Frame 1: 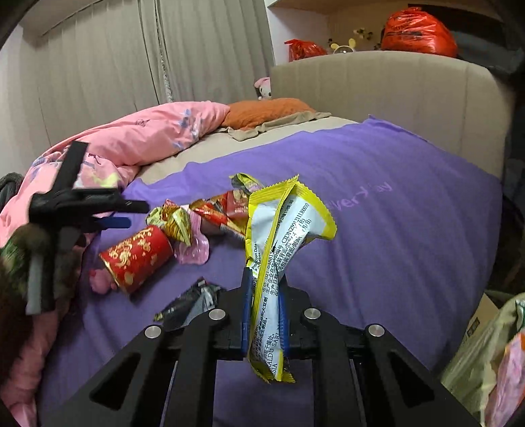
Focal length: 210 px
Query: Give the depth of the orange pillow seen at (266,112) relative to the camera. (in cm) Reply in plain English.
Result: Close to 78.6 centimetres.
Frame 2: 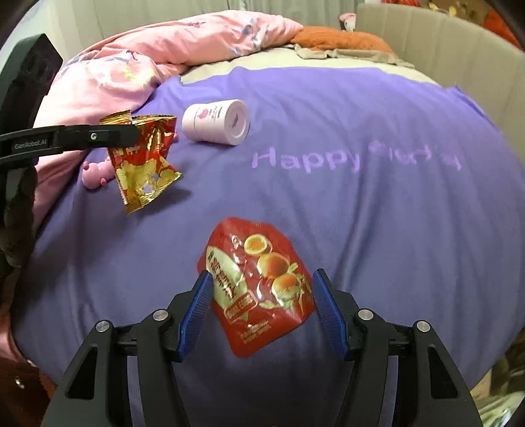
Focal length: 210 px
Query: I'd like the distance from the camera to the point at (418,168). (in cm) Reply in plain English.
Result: Looks like 16.5 centimetres.
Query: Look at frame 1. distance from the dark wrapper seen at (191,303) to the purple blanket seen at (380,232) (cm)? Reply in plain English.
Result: Close to 23.0 centimetres.
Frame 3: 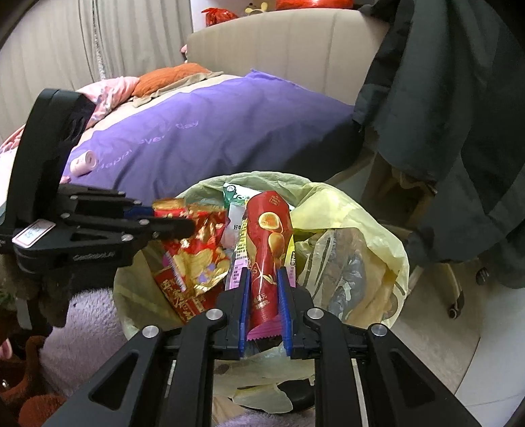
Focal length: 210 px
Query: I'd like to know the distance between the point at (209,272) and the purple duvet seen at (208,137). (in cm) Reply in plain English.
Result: Estimated: 29.0 centimetres.
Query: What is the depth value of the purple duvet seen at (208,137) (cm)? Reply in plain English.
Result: It's 37.5 centimetres away.
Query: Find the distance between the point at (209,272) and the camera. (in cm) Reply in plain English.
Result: The camera is 17.1 centimetres from the point at (209,272).
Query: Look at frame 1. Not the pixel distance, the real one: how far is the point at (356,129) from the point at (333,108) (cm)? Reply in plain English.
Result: It's about 33.3 centimetres.
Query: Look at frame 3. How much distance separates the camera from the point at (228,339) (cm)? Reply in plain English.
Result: It's about 6.5 centimetres away.
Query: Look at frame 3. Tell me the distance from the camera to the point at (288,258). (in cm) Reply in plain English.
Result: Somewhere near 12.6 centimetres.
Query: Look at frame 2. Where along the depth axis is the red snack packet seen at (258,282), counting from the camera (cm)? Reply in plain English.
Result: Close to 10.9 centimetres.
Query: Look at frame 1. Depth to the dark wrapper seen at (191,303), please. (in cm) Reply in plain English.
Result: 18.3 centimetres, roughly.
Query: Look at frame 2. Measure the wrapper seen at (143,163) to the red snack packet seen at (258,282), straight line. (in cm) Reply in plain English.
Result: They're about 13.3 centimetres apart.
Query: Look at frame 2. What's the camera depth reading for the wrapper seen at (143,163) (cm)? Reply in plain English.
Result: 15.1 centimetres, roughly.
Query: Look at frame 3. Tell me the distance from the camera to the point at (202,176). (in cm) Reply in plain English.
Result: Close to 30.0 centimetres.
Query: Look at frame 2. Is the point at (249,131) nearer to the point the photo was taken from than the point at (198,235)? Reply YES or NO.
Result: NO.
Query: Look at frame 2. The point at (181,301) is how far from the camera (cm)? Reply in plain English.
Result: That's 8.2 centimetres.
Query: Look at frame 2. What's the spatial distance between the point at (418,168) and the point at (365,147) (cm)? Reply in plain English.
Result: Estimated: 6.2 centimetres.
